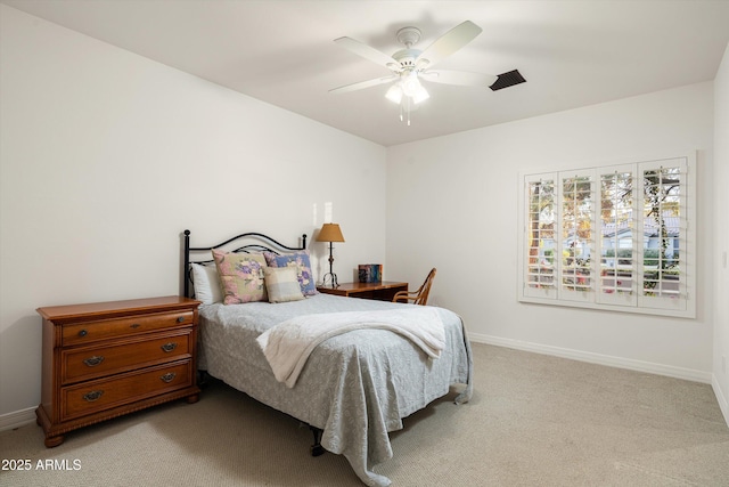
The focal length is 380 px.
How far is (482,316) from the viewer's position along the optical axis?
462cm

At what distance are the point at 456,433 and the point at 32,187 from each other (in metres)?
3.15

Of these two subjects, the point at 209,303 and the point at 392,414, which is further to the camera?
the point at 209,303

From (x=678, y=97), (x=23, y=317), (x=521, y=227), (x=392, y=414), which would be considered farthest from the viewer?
(x=521, y=227)

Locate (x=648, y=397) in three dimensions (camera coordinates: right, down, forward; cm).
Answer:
(223, 120, 298)

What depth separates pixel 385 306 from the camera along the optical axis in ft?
10.3

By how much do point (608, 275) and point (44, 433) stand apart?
464 cm

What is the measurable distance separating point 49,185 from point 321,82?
220cm

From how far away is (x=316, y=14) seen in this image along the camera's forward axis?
2.40 m

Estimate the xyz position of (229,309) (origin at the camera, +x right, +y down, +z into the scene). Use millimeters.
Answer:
(-1021, 500, 2875)

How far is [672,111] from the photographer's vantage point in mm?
3492

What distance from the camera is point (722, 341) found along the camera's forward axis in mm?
2818

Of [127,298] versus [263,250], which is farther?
[263,250]

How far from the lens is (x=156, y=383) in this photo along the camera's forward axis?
261 cm

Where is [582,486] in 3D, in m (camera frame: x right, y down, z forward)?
(1.07, 1.19, 1.86)

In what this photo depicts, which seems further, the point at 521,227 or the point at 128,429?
the point at 521,227

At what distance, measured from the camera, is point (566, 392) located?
10.0ft

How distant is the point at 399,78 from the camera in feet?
9.04

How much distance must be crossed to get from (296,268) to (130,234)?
4.55 ft

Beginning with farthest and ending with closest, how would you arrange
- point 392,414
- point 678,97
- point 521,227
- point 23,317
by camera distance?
point 521,227 > point 678,97 > point 23,317 > point 392,414

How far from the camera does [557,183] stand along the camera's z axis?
4102mm

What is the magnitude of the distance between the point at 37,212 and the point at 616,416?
4143mm

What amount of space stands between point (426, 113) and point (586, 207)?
6.34ft
